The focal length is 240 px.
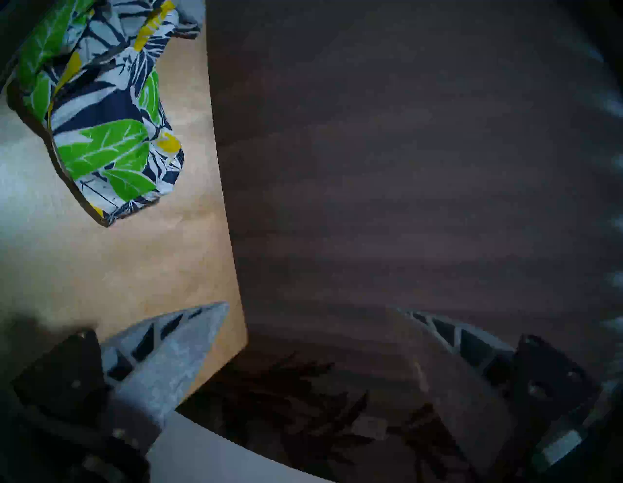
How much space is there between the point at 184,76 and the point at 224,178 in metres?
0.751

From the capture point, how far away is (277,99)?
3.111 ft

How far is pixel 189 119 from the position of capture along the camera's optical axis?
1.397 feet

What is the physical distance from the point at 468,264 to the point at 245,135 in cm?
105.2

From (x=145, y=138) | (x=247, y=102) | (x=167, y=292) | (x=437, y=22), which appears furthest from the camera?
(x=247, y=102)

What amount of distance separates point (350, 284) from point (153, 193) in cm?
81.8

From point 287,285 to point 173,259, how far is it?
750 mm

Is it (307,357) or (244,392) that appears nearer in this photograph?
(244,392)

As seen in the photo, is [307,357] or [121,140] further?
[307,357]

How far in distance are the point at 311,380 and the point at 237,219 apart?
0.843 meters

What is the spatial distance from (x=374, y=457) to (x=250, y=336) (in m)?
0.841

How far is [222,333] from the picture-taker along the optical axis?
51.0 cm

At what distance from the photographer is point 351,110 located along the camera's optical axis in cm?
84.6

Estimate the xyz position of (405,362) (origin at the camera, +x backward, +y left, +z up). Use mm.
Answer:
(-959, -415, -524)

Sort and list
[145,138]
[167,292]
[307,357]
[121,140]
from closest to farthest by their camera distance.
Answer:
[121,140] < [145,138] < [167,292] < [307,357]

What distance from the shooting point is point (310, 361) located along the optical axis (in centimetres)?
115.2

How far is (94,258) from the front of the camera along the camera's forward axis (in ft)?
0.934

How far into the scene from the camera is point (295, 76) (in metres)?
0.895

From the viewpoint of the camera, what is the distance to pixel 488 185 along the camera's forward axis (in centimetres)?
71.6

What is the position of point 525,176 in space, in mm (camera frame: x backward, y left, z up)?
(-663, -718, 208)

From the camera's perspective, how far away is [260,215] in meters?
1.093

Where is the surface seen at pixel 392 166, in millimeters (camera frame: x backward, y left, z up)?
(-828, -301, 264)

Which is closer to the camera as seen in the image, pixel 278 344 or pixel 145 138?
pixel 145 138
